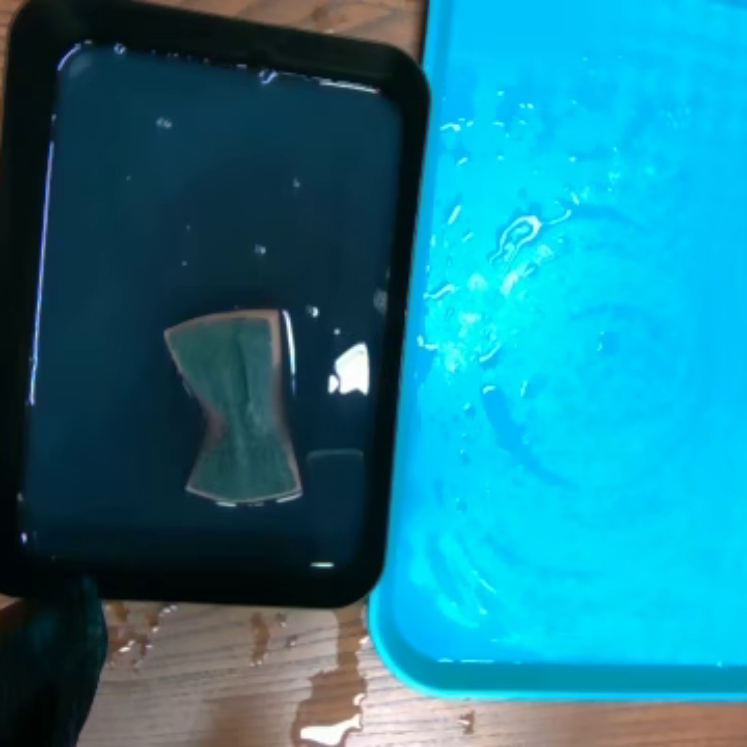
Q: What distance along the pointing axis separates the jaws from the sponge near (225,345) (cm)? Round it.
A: 22 centimetres
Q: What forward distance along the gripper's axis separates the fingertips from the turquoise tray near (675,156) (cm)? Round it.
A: 33 centimetres
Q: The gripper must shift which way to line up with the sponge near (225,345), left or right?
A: Left
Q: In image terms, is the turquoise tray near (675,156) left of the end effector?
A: No
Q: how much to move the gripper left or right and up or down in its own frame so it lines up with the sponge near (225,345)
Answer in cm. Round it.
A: Left: 10 centimetres, down: 5 centimetres
